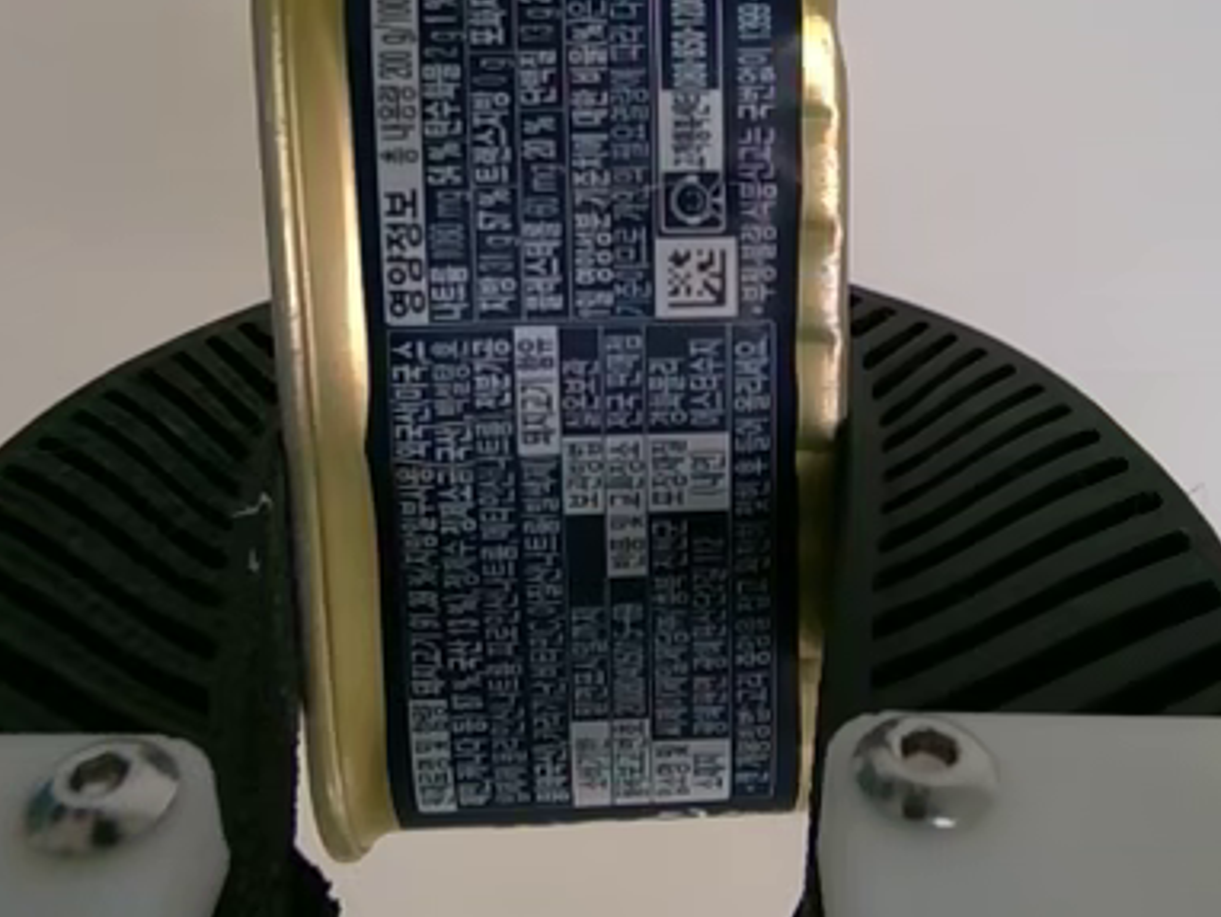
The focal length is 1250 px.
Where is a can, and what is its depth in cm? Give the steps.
Position in the image: (557, 100)
Edge pixels: (279, 363), (841, 326)
Size in pixels = sqrt((841 - 279)^2 + (363 - 326)^2) = 563 px
Physical size: about 4.7 cm
Depth = focal length * physical size / size in pixels = 1250 * 4.7 / 563 = 10.4 cm
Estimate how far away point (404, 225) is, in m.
0.102
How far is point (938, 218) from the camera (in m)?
0.634
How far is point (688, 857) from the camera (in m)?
0.602
